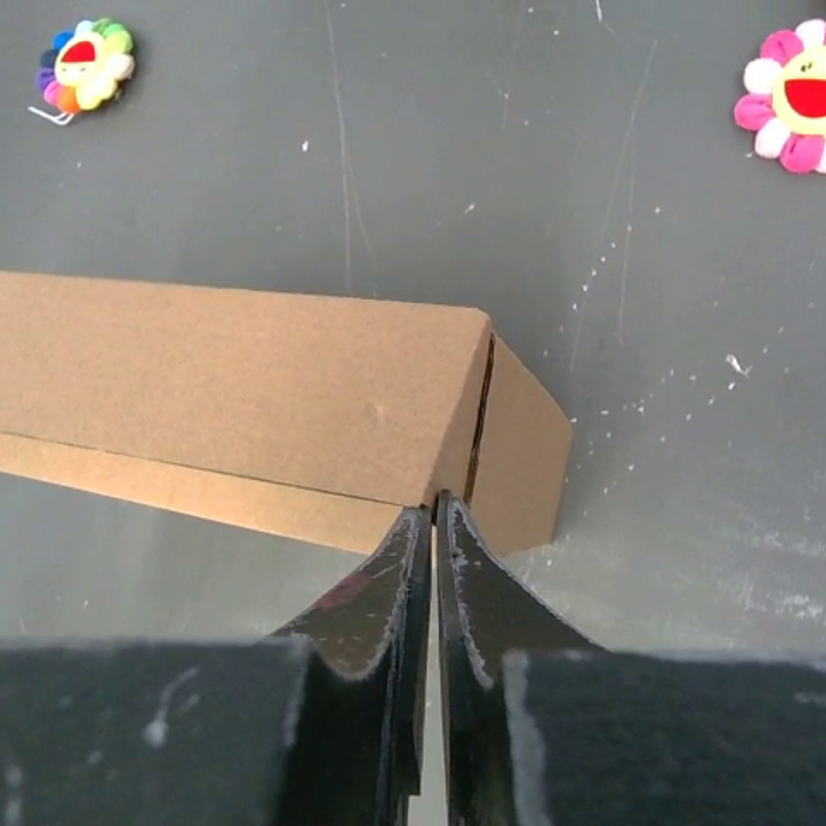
If you cut the photo in half but wanted to keep the flower toy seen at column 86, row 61, which half would you throw away, left or right? Format: JSON
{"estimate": "right"}
To push the flower toy off the nearer of the photo's left and right edges, which side of it do I poke, left or right? Format: JSON
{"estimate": "right"}
